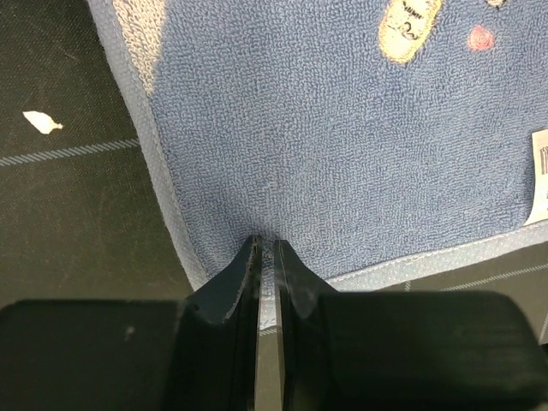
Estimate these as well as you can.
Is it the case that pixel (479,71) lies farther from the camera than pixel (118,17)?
yep
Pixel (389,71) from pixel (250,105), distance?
5.6cm
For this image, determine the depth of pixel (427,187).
15.5cm
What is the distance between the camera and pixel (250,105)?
12.6cm
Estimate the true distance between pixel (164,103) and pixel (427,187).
11.9cm
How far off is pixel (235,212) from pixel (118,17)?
8.1cm
